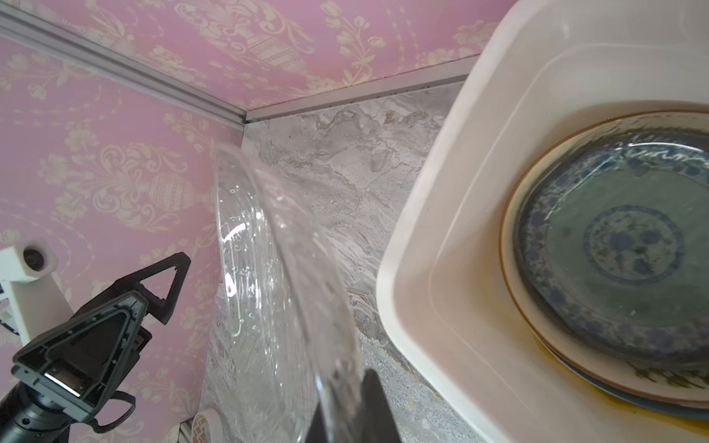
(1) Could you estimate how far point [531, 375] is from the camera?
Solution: 9.1 inches, roughly.
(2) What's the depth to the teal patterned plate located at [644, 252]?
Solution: The camera is 8.9 inches from the teal patterned plate located at [644, 252].
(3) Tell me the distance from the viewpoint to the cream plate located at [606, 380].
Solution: I'd estimate 8.5 inches.
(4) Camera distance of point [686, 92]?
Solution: It's 7.6 inches away.
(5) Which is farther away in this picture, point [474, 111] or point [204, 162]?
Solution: The more distant is point [204, 162].
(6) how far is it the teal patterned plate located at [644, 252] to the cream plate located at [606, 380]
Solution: Roughly 3.5 inches.
